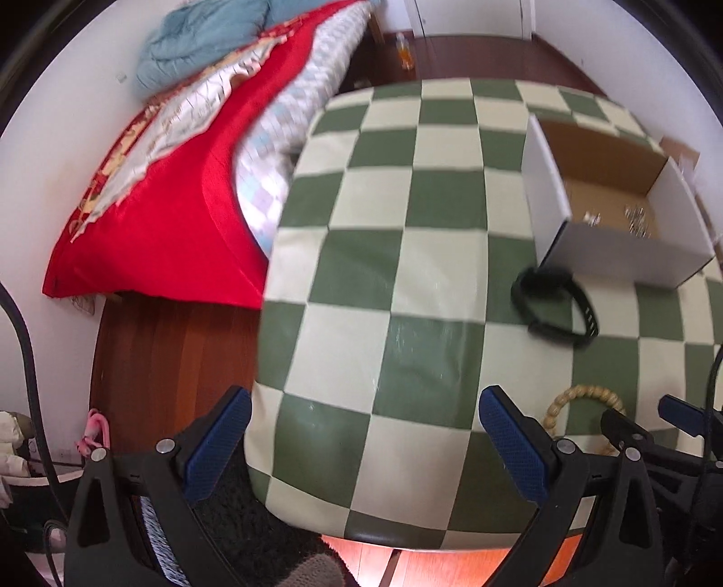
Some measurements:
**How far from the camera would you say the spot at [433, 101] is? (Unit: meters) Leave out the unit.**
0.300

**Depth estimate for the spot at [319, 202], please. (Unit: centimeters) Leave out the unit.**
28.4

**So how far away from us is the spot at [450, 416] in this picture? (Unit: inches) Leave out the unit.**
7.2

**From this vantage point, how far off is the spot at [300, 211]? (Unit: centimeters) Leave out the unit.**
28.8

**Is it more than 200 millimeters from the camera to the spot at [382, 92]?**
yes

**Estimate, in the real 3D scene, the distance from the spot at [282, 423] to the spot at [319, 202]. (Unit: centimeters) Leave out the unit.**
22.5

